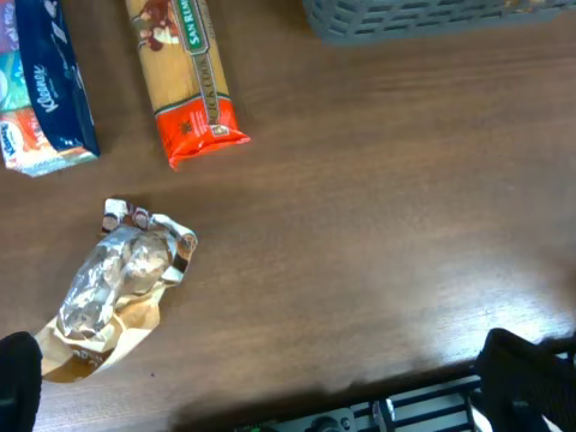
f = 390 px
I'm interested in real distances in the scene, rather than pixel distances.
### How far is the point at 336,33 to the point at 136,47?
About 222 millimetres.

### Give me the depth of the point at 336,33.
About 420 millimetres.

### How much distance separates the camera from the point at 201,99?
About 396 millimetres.

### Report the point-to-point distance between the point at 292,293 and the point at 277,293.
About 16 millimetres.

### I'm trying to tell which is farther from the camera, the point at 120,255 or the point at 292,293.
The point at 292,293.

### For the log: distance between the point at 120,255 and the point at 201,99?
About 173 millimetres.

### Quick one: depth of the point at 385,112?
About 452 millimetres.

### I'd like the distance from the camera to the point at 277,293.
About 424 millimetres.

